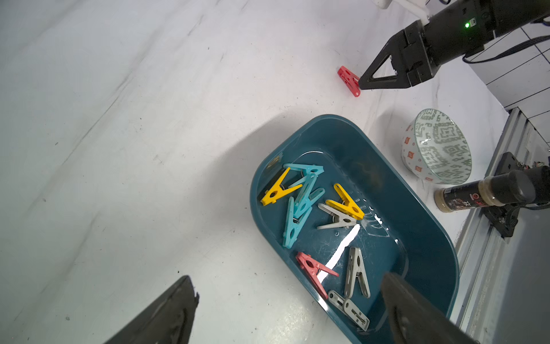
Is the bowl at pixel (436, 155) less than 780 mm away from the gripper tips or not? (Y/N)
Y
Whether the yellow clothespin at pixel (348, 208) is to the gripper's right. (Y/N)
Y
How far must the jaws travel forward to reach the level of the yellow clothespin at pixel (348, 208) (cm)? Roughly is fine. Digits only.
15
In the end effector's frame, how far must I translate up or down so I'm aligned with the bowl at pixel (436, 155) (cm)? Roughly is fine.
down by 4
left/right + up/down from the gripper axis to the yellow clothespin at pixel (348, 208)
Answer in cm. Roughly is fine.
right by 9; down by 7
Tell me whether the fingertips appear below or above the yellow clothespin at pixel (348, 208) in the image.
below
